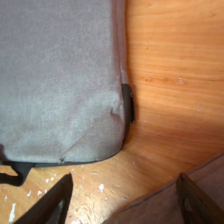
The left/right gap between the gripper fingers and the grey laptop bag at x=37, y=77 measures 11 centimeters to the left.
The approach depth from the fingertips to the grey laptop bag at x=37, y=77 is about 8 centimeters.
